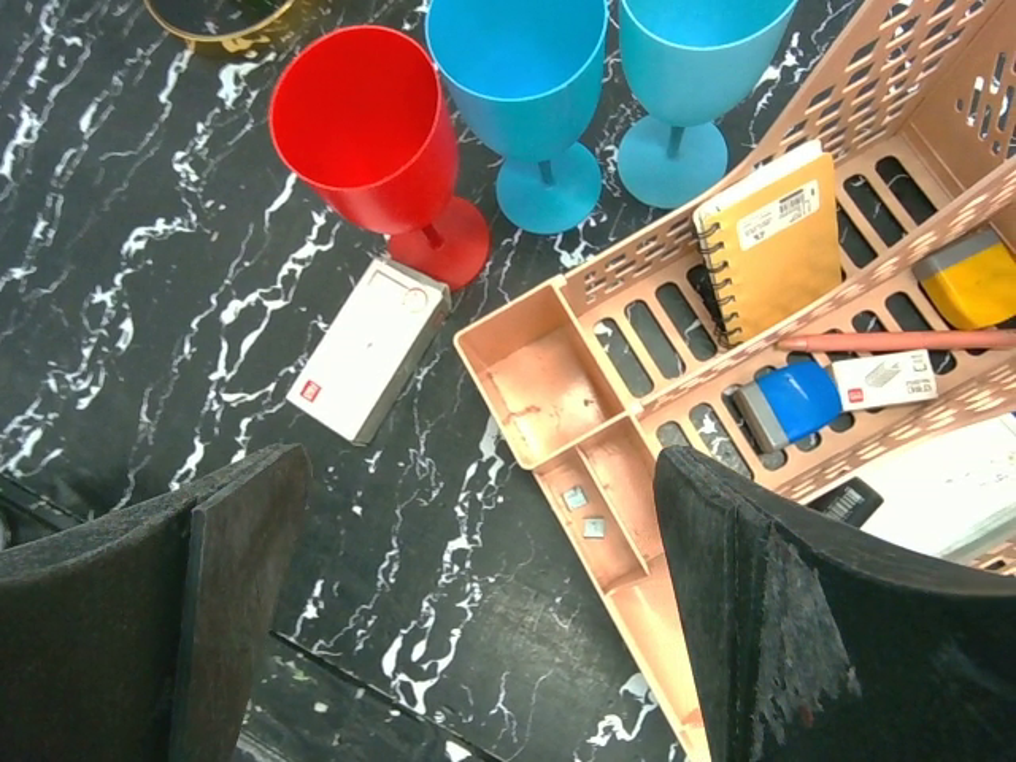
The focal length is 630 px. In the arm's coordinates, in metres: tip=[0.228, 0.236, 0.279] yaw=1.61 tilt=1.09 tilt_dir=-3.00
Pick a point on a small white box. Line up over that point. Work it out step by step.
Small white box: pixel (900, 377)
Going straight down, the gripper lands at: (563, 491)
Gap right in the image ≈ 0.202 m
Gap up in the image ≈ 0.064 m
Image right, in the arm's axes = (cos(yaw), sin(yaw)) = (cos(1.61), sin(1.61)) = (-0.039, 0.999)
Image up, in the arm's axes = (-sin(yaw), cos(yaw)) = (-0.999, -0.039)
Move = gap right × image right + gap up × image up = 0.202 × (-0.039, 0.999) + 0.064 × (-0.999, -0.039) = (-0.072, 0.199) m
Goal = tip + move = (0.228, 0.236) + (-0.072, 0.199) = (0.156, 0.435) m
Length of the move = √((-0.072)² + 0.199²) = 0.212 m
Lined up already (within 0.02 m)? 0.212 ≥ 0.02, so no
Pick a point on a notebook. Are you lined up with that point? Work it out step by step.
Notebook: pixel (767, 229)
Going straight down, the gripper lands at: (563, 491)
Gap right in the image ≈ 0.121 m
Gap up in the image ≈ 0.140 m
Image right, in the arm's axes = (cos(yaw), sin(yaw)) = (cos(1.61), sin(1.61)) = (-0.039, 0.999)
Image up, in the arm's axes = (-sin(yaw), cos(yaw)) = (-0.999, -0.039)
Move = gap right × image right + gap up × image up = 0.121 × (-0.039, 0.999) + 0.140 × (-0.999, -0.039) = (-0.145, 0.115) m
Goal = tip + move = (0.228, 0.236) + (-0.145, 0.115) = (0.083, 0.351) m
Length of the move = √((-0.145)² + 0.115²) = 0.185 m
Lined up (within 0.02 m)? 0.185 ≥ 0.02, so no
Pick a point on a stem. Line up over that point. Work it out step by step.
Stem: pixel (675, 138)
Going straight down, the gripper lands at: (563, 491)
Gap right in the image ≈ 0.080 m
Gap up in the image ≈ 0.225 m
Image right, in the arm's axes = (cos(yaw), sin(yaw)) = (cos(1.61), sin(1.61)) = (-0.039, 0.999)
Image up, in the arm's axes = (-sin(yaw), cos(yaw)) = (-0.999, -0.039)
Move = gap right × image right + gap up × image up = 0.080 × (-0.039, 0.999) + 0.225 × (-0.999, -0.039) = (-0.228, 0.071) m
Goal = tip + move = (0.228, 0.236) + (-0.228, 0.071) = (0.000, 0.307) m
Length of the move = √((-0.228)² + 0.071²) = 0.239 m
Lined up already (within 0.02 m)? 0.239 ≥ 0.02, so no
